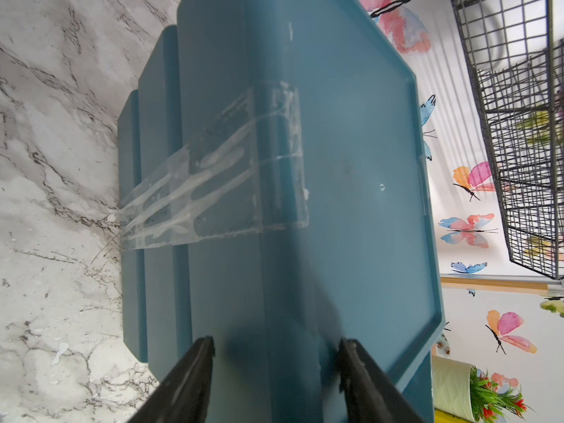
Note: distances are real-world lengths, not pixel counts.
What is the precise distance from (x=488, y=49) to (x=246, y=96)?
0.903ft

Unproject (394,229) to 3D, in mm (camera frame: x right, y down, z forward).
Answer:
(72, 11, 155)

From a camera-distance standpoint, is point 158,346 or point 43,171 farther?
point 43,171

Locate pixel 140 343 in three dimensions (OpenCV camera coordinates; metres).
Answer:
(-0.105, 0.091, 0.170)

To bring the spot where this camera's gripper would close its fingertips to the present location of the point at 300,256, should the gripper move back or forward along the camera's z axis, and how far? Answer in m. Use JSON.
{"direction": "back", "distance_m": 0.017}

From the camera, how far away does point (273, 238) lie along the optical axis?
76 mm

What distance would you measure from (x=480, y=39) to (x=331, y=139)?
0.240 m

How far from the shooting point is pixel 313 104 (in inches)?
3.96

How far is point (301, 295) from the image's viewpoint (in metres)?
0.076

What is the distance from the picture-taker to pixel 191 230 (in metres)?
0.113

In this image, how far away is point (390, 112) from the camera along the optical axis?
170 mm

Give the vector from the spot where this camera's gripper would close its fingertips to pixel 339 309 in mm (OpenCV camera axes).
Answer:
(26, -15, 2)

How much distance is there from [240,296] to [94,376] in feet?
0.725

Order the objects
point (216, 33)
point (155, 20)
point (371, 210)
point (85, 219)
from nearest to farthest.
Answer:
point (216, 33) → point (371, 210) → point (85, 219) → point (155, 20)

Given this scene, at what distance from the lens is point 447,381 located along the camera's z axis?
504 millimetres

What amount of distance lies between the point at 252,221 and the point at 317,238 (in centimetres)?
2.7

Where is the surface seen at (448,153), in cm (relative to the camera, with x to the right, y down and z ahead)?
(34.2, -11.2, 50.1)

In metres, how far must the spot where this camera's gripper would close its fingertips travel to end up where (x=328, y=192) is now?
0.064

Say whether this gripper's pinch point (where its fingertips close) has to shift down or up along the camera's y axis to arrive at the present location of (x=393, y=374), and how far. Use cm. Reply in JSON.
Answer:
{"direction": "down", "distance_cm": 2.5}

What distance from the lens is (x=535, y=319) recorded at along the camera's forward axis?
66.0 centimetres

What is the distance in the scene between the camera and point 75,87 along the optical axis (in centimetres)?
22.1

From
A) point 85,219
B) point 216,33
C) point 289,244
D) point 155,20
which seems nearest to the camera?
point 289,244

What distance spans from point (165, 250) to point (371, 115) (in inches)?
5.64

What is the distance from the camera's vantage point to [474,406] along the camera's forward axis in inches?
19.30

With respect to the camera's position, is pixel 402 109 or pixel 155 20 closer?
pixel 402 109

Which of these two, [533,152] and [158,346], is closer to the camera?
[158,346]

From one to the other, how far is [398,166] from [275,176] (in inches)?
4.96
